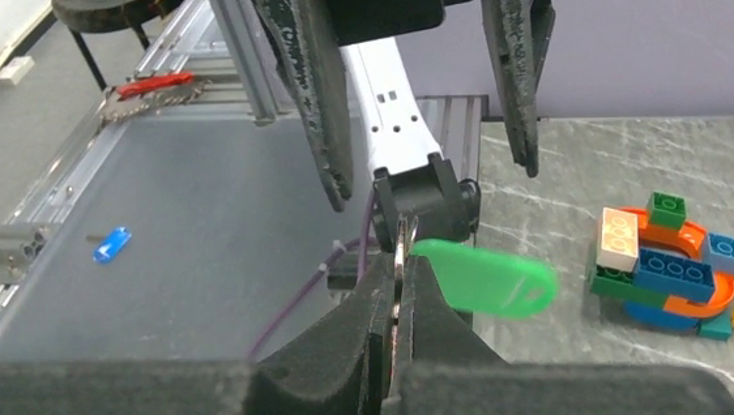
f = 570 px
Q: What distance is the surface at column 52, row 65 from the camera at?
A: 266.7 centimeters
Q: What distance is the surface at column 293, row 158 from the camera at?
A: 73.5 centimeters
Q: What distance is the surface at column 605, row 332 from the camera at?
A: 50.1 centimeters
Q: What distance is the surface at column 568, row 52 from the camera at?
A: 67.8 centimeters
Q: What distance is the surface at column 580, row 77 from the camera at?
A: 70.0 centimeters
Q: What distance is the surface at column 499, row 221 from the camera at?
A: 61.2 centimeters
